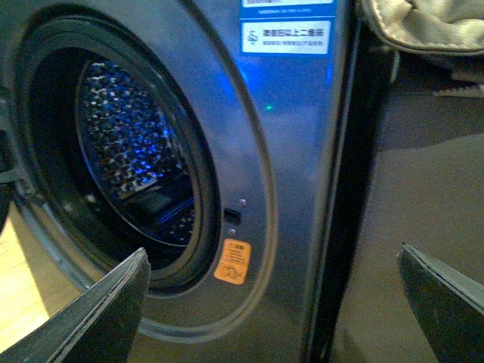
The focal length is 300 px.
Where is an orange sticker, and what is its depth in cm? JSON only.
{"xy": [233, 261], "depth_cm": 32.8}
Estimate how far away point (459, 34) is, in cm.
15.2
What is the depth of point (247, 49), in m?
0.222
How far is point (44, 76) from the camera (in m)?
0.398
